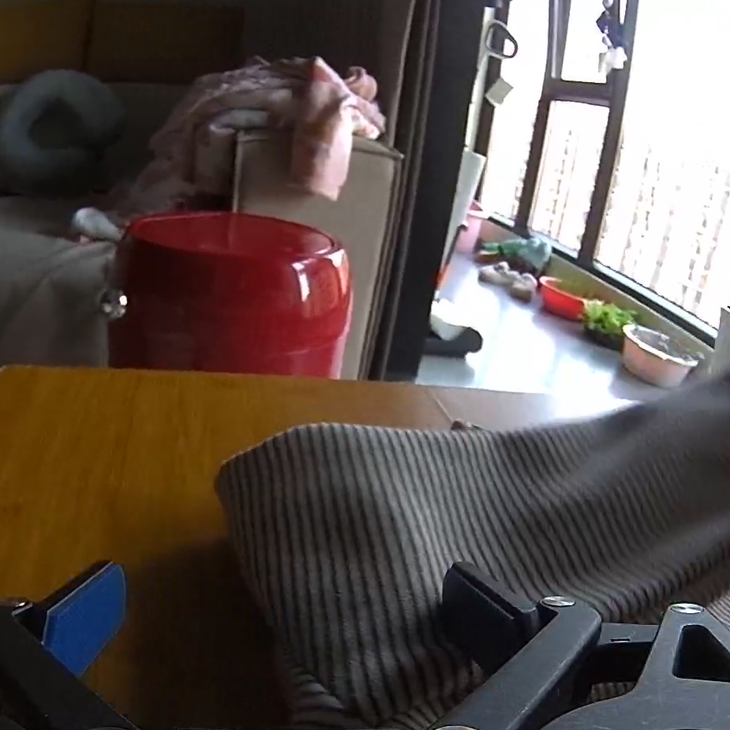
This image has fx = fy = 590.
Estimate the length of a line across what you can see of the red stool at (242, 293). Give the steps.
Actual size ≈ 23.7 cm
Endpoints: (112, 287), (350, 298)
Apparent size = √((350 - 112)² + (298 - 287)²) = 238 px
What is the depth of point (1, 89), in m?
1.09
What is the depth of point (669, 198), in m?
2.15
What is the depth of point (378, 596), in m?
0.15
